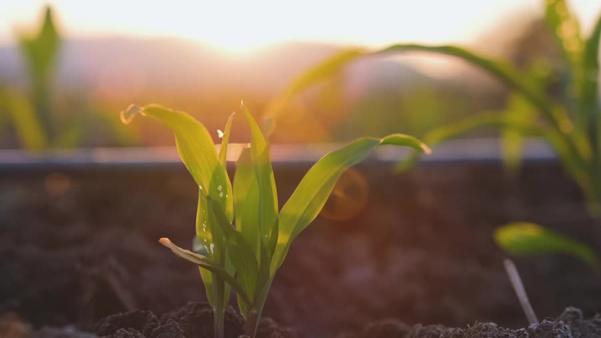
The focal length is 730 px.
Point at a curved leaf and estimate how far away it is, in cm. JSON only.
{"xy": [324, 186], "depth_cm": 24.5}
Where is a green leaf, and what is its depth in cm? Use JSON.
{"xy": [467, 56], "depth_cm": 35.9}
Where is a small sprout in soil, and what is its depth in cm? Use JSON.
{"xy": [549, 123], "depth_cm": 39.6}
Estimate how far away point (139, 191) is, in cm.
52.6
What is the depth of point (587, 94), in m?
0.391
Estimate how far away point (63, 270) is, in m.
0.328
